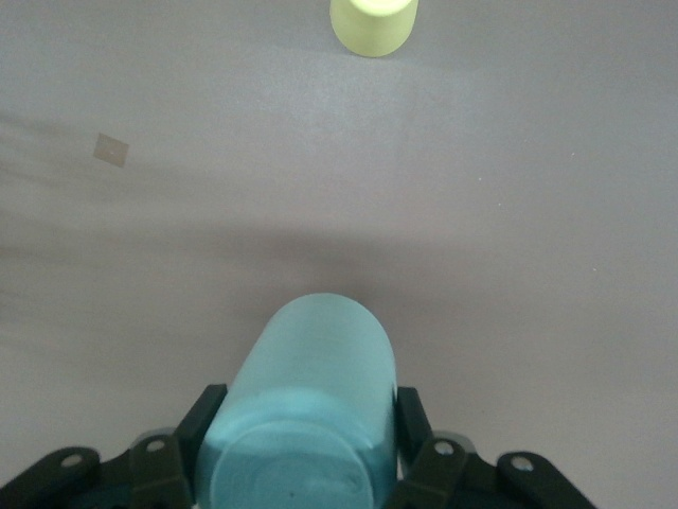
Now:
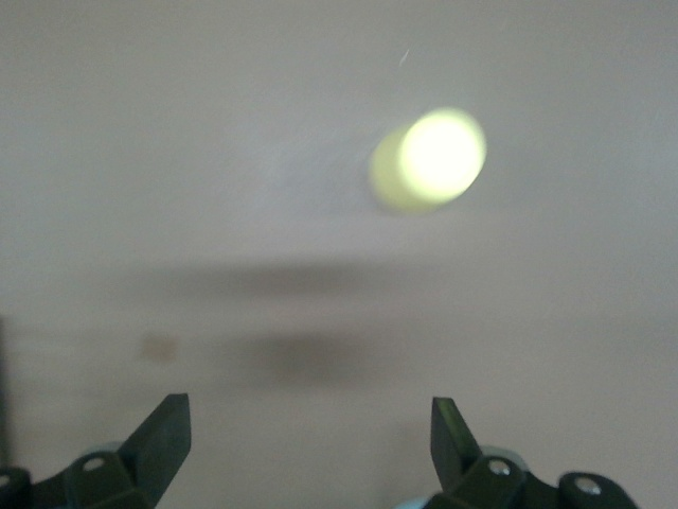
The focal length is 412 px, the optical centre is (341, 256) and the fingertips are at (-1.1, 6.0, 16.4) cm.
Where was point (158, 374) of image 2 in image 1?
[108, 173]
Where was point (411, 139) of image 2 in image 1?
out of view
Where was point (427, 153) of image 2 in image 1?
out of view
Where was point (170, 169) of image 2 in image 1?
out of view
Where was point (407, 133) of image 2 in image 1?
out of view
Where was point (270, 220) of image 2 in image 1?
[230, 40]
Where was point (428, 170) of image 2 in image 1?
out of view
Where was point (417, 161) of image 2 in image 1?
out of view
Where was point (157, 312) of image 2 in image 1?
[112, 113]
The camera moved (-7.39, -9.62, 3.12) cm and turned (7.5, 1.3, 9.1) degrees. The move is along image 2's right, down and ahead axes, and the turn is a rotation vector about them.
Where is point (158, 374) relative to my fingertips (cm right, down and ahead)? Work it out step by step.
Match in image 1: (108, 173)
Lens distortion: small
With the camera's turn undone = (108, 173) rotated by (-7.5, -1.3, -9.1) degrees = (92, 265)
Shift in y = 265 - 374 = -109 px
Pixels from centre = 265 - 256 = 9 px
Depth = (focal length × move down - pixels from centre × move ahead) / shift = (412 × (-9.62) - 9 × 3.12) / (-109) = (-3963.44 - 28.08) / (-109) = -3991.52 / (-109) = 36.6 cm
Right of the camera ≈ -16.5 cm
Down from the camera ≈ 10.7 cm
Offset = (right, down, depth) - fingertips = (-16.5, 10.7, 36.6) - (-1.1, 6.0, 16.4) = (-15.4, 4.7, 20.2) cm
If I closed now, would that point be between the fingertips? no
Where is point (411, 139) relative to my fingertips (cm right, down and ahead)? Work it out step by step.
Match in image 1: out of view, so can't triangulate
Depth ≈ 27.2 cm
Right of the camera = (x - centre x) × depth / focal length = (411 - 341) × 27.2 / 412 = 4.6 cm
Down from the camera = (y - centre y) × depth / focal length = (139 - 256) × 27.2 / 412 = -7.7 cm
Offset = (right, down, depth) - fingertips = (4.6, -7.7, 27.2) - (-1.1, 6.0, 16.4) = (5.7, -13.7, 10.8) cm
If I closed now, would that point be between the fingertips? no
